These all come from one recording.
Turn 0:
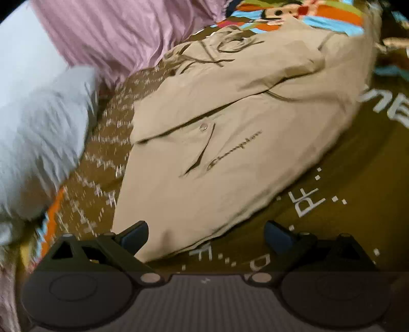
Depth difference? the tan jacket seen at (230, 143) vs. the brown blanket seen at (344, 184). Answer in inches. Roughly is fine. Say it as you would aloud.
Four inches.
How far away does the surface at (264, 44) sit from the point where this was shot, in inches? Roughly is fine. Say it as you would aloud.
Sixteen inches.
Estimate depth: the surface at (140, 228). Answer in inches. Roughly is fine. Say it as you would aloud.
Five inches.
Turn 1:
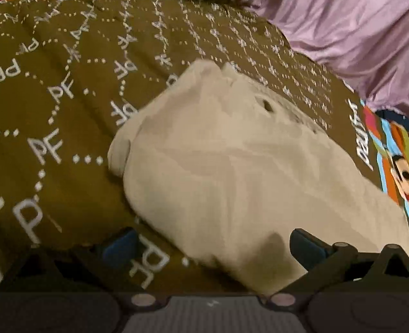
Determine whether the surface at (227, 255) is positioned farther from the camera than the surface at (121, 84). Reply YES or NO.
NO.
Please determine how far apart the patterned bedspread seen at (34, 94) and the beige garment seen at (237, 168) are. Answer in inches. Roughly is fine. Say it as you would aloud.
Seven inches.
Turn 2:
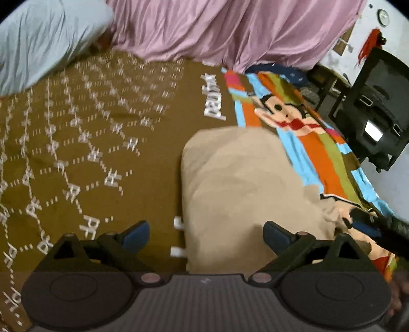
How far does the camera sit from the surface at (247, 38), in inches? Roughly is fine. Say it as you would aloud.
Thirty-nine inches.
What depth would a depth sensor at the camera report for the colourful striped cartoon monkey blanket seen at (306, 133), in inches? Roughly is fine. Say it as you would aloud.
Twenty-four inches.
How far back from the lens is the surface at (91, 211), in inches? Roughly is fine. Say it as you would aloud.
Nine inches.
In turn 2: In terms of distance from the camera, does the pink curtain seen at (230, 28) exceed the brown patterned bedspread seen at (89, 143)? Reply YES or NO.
YES.
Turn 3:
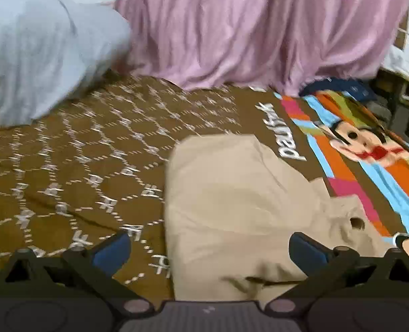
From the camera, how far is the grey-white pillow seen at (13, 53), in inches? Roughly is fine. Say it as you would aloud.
Eighteen inches.
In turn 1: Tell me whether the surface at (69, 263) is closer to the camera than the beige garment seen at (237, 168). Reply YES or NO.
YES.
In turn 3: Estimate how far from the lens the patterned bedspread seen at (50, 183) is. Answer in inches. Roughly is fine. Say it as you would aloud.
Fourteen inches.
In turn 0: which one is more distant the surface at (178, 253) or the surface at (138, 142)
The surface at (138, 142).
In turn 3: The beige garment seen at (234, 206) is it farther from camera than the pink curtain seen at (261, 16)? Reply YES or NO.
NO.
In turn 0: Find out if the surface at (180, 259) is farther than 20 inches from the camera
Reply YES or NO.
NO.
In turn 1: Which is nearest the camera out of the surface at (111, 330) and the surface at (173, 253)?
The surface at (111, 330).
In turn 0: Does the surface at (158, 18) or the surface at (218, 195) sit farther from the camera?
The surface at (158, 18).
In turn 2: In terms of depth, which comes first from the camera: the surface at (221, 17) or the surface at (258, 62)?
The surface at (221, 17).
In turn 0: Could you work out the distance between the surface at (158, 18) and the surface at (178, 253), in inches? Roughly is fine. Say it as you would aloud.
Forty-six inches.
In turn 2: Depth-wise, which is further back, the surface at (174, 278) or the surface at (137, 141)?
The surface at (137, 141).
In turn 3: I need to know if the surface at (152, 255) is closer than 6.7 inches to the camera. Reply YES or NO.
NO.
